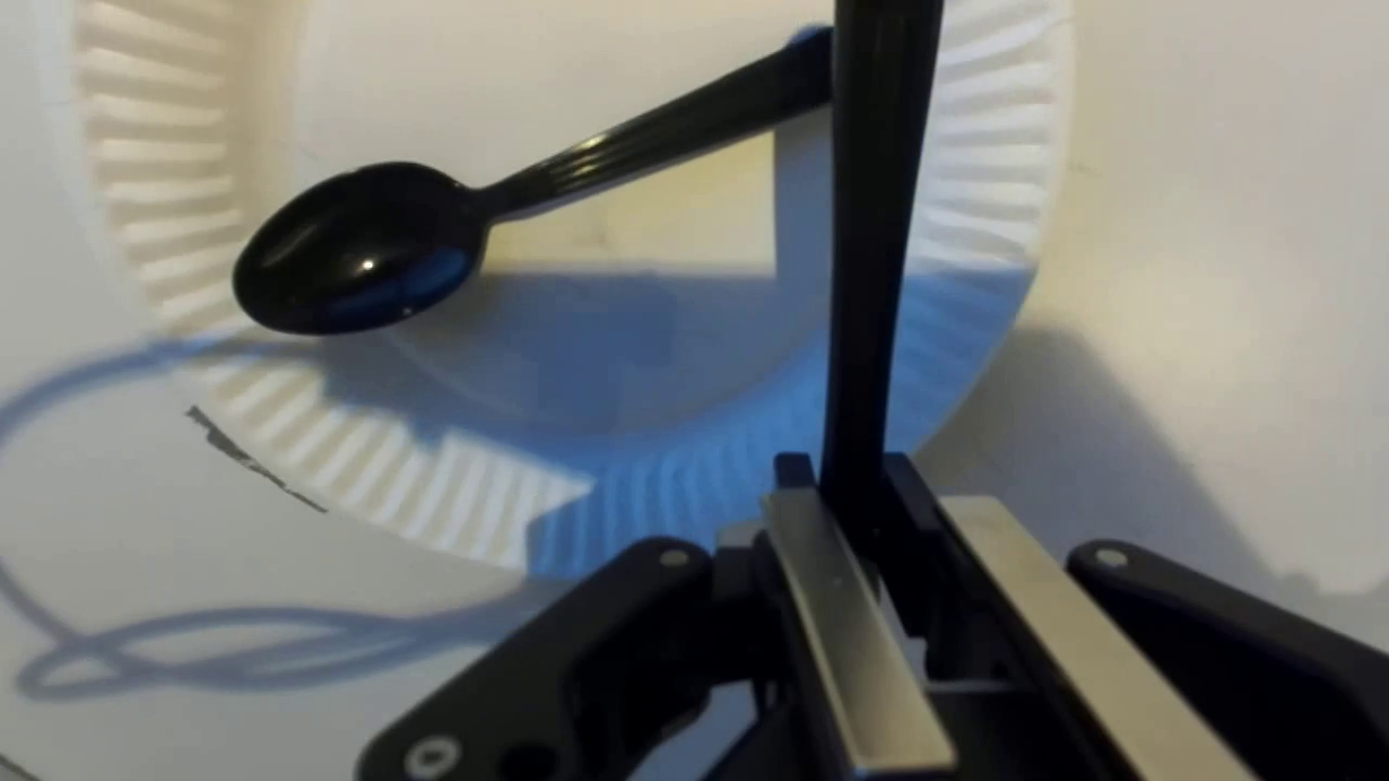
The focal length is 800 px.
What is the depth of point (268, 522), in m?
0.229
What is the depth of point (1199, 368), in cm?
22.8
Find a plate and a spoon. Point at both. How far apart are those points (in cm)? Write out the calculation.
Plate: pixel (557, 421), depth ≈ 21.7 cm
Spoon: pixel (364, 253), depth ≈ 17.7 cm
Offset across the image ≈ 5.3 cm
Depth offset = 21.7 - 17.7 = 4.0 cm
Distance = √(offset across the image² + depth offset²) = √(5.3² + 4.0²) = 6.6 cm
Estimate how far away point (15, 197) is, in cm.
18.6
